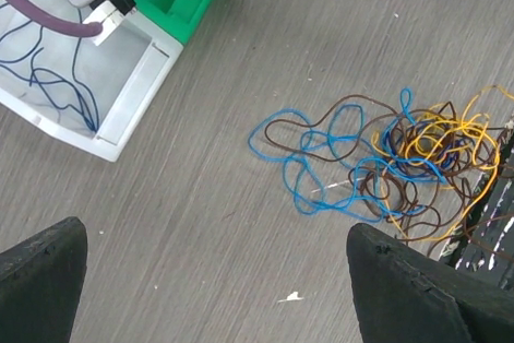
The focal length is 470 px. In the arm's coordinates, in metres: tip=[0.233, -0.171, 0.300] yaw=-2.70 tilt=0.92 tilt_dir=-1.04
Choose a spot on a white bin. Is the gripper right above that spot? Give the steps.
White bin: at (121, 68)
Going straight down, the gripper lands at: (258, 201)
Offset right in the picture ≈ -0.127 m
Offset up in the picture ≈ 0.125 m
Picture right, in the arm's axes = (cos(yaw), sin(yaw)) = (cos(-2.70), sin(-2.70)) = (-0.904, -0.427)
Picture up, in the arm's axes = (-sin(yaw), cos(yaw)) = (0.427, -0.904)
Move = offset right * picture right + offset up * picture up = -0.127 * (-0.904, -0.427) + 0.125 * (0.427, -0.904) = (0.168, -0.059) m
Target = tip + move = (0.233, -0.171) + (0.168, -0.059) = (0.401, -0.230) m
Length of the move = sqrt(0.168^2 + (-0.059)^2) = 0.178 m
Lined up (within 0.02 m)? 0.178 >= 0.02, so no
